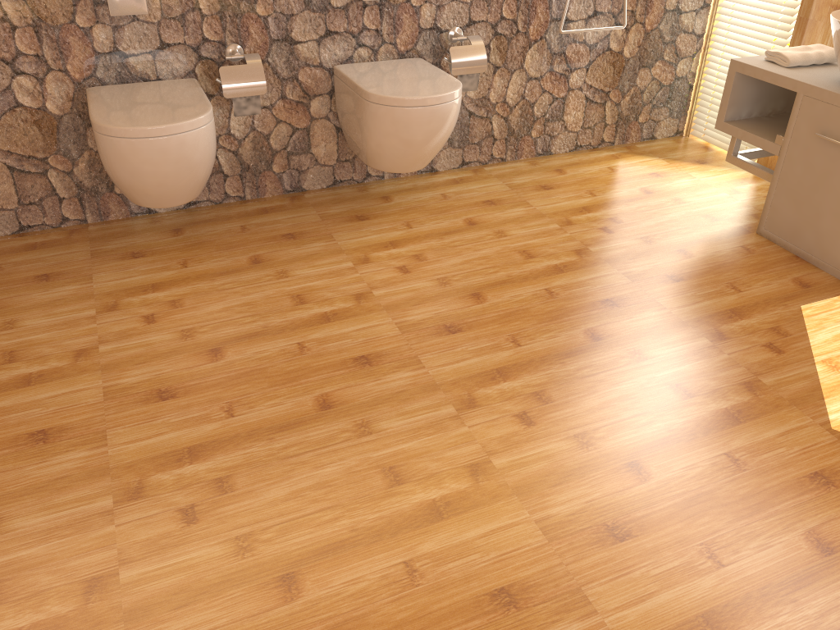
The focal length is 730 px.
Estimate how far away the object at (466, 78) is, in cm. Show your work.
Endpoints: (449, 67), (478, 82)
Real span ≈ 13.1 cm
Apparent span = sqrt((478 - 449)^2 + (82 - 67)^2) = 33 px
Depth = focal length * real span / apparent span = 730 * 13.1 / 33 = 289.8 cm
